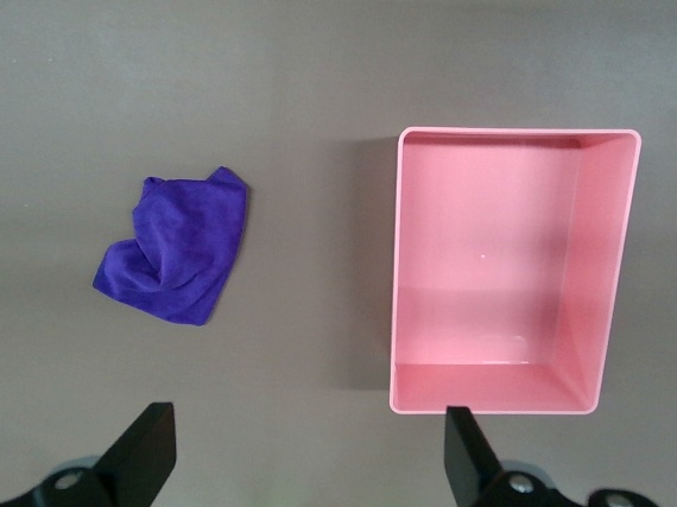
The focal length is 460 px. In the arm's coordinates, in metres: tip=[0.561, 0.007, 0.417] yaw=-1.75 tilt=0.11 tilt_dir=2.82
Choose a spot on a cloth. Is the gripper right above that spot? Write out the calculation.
Cloth: pixel (169, 272)
Where the gripper would land: (338, 219)
Gap right in the picture: about -0.202 m
Gap up in the picture: about -0.056 m
Picture right, in the arm's axes = (cos(yaw), sin(yaw)) = (cos(-1.75), sin(-1.75)) = (-0.178, -0.984)
Picture up, in the arm's axes = (-sin(yaw), cos(yaw)) = (0.984, -0.178)
Move = gap right * picture right + gap up * picture up = -0.202 * (-0.178, -0.984) + (-0.056) * (0.984, -0.178) = (-0.019, 0.209) m
New position = tip + move = (0.561, 0.007) + (-0.019, 0.209) = (0.542, 0.216) m
Distance to move = sqrt((-0.019)^2 + 0.209^2) = 0.210 m
Lined up (within 0.02 m)? 0.210 >= 0.02, so no
